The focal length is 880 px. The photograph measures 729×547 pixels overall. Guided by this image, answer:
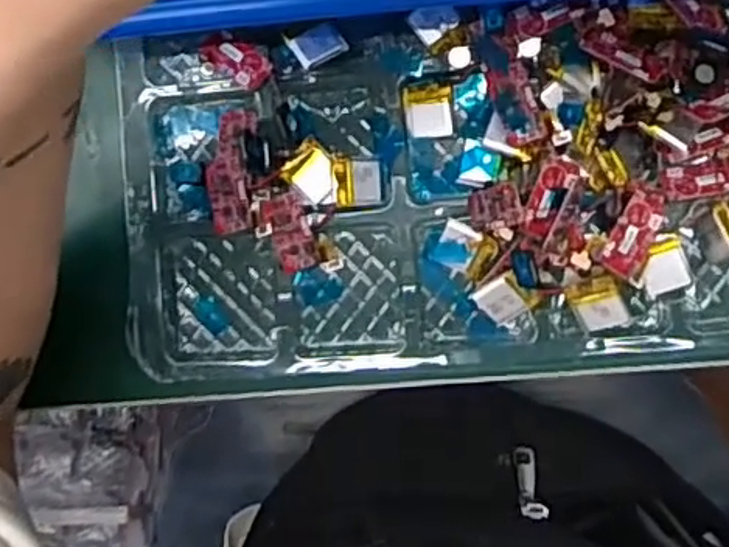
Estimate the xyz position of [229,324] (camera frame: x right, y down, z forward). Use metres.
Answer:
(-0.054, 0.020, 0.359)

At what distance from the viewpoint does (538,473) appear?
1.393 feet

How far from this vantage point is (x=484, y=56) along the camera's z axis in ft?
1.036

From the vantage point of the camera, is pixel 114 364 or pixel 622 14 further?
pixel 114 364

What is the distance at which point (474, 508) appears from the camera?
41.1 centimetres

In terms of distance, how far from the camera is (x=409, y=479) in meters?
0.419

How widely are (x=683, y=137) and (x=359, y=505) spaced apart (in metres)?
0.216

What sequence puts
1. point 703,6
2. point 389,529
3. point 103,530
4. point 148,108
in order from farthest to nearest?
point 103,530 > point 389,529 > point 148,108 > point 703,6

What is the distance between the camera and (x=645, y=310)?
1.092 feet

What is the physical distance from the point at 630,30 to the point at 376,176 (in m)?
0.107

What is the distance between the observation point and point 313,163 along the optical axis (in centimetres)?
33.2

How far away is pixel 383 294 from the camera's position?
345 millimetres

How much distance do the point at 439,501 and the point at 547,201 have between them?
16.6 centimetres

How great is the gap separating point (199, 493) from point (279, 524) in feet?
0.386

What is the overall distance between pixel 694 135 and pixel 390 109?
0.111 metres

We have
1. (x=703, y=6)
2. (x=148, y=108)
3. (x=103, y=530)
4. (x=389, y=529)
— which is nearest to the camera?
(x=703, y=6)

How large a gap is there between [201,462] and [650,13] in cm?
37.2

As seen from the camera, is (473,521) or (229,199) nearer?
(229,199)

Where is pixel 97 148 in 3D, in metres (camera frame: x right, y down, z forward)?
(-0.108, -0.051, 0.353)

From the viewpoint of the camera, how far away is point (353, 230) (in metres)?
0.342

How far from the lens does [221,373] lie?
0.342 metres

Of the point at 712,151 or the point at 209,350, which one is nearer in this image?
the point at 712,151

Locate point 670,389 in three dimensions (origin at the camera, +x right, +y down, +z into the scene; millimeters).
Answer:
(183, 68, 533)
